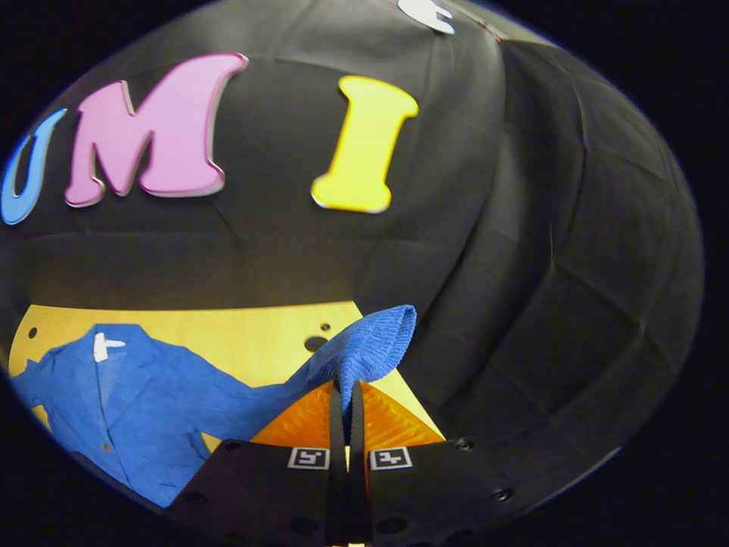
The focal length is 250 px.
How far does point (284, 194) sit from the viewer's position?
1.269 feet

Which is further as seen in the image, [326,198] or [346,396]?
[326,198]

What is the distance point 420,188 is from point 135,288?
66.4 centimetres

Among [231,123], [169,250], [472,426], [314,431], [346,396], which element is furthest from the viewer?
[472,426]

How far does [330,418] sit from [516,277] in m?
0.655

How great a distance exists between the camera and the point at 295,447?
0.059 m

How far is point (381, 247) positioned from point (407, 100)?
0.378 meters

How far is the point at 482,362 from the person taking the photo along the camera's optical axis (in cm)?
65.9

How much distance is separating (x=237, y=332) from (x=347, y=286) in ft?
0.944

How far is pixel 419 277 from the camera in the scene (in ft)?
2.256

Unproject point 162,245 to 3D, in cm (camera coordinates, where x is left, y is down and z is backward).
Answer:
(35.4, -6.0, -31.9)

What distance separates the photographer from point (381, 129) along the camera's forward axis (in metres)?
0.383

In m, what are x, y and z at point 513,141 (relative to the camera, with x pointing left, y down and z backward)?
(-0.441, -0.427, -0.501)

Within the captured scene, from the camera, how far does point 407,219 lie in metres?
0.542

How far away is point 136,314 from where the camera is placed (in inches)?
14.43

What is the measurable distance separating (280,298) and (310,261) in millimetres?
123

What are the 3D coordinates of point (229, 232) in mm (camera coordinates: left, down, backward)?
(234, -83, -374)

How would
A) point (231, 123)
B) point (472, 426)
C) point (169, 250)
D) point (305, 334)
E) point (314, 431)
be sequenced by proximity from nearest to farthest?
point (314, 431) < point (231, 123) < point (169, 250) < point (305, 334) < point (472, 426)

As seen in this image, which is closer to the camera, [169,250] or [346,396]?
[346,396]

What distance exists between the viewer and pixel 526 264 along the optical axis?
549 mm

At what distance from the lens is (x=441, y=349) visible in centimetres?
76.4

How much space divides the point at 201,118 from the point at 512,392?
101.4cm

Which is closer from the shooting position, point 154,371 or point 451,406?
point 154,371
